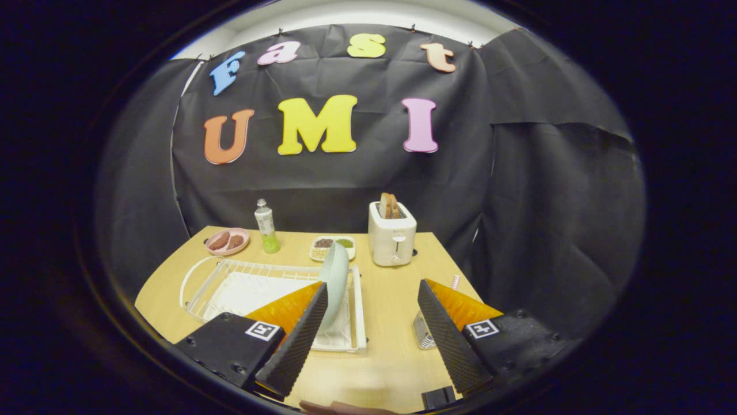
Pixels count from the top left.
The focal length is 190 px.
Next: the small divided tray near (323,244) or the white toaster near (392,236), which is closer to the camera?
the white toaster
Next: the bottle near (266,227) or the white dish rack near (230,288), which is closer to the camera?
the white dish rack
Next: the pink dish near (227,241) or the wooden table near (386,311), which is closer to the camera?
the wooden table
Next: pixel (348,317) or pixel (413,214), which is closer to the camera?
pixel (348,317)
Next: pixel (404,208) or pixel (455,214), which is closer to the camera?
pixel (404,208)
